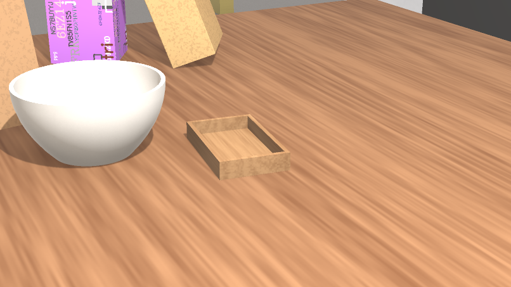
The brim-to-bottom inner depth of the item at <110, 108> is 39mm.
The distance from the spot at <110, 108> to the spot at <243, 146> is 86mm.
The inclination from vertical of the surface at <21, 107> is 6 deg.
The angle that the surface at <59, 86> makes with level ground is 73 deg.
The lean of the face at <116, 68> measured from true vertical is 5 deg.
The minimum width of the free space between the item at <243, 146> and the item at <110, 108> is 21mm.
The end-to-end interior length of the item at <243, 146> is 60mm.
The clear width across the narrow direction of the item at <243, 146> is 35mm.
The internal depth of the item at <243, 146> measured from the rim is 8mm.
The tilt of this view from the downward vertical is 68 deg.
